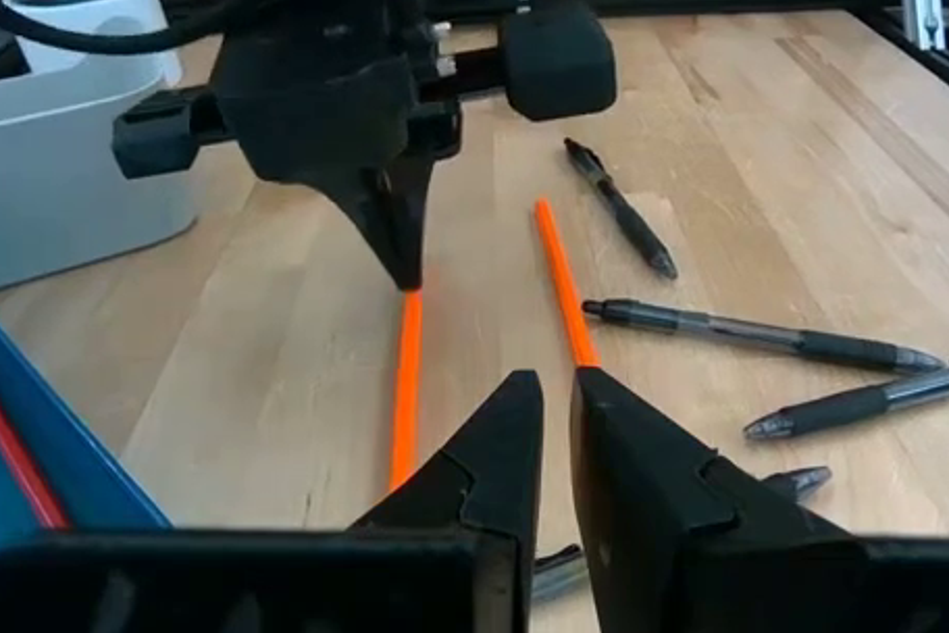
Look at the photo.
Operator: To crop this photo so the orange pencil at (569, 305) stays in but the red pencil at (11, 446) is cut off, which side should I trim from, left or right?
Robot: left
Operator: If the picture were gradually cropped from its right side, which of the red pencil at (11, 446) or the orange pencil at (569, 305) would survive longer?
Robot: the red pencil
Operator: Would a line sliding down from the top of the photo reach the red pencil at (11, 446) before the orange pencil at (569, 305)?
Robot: no
